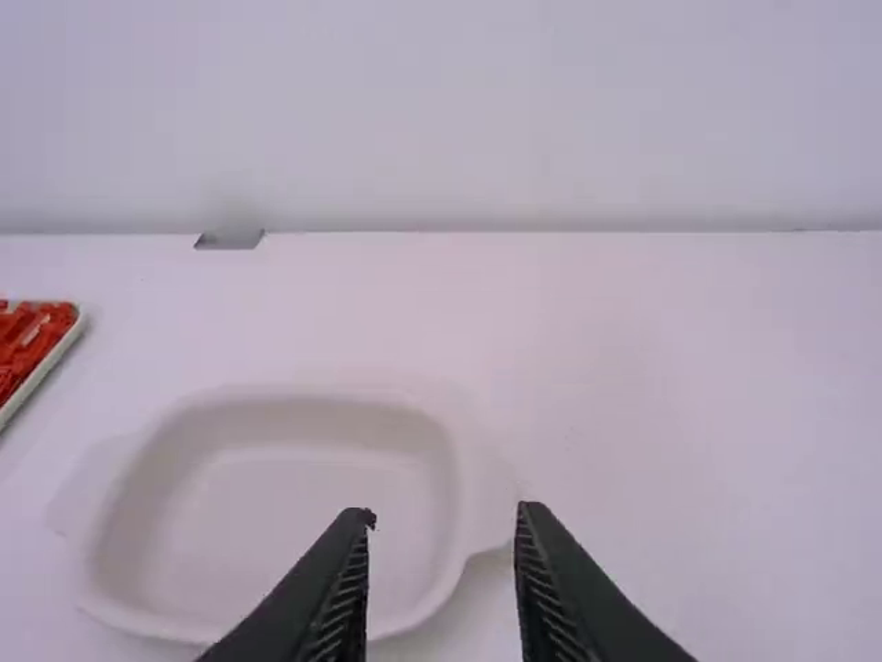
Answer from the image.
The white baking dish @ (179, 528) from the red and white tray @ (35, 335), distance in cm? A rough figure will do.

23 cm

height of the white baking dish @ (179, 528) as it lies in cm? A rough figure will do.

4 cm

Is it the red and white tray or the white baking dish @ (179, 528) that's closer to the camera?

the white baking dish

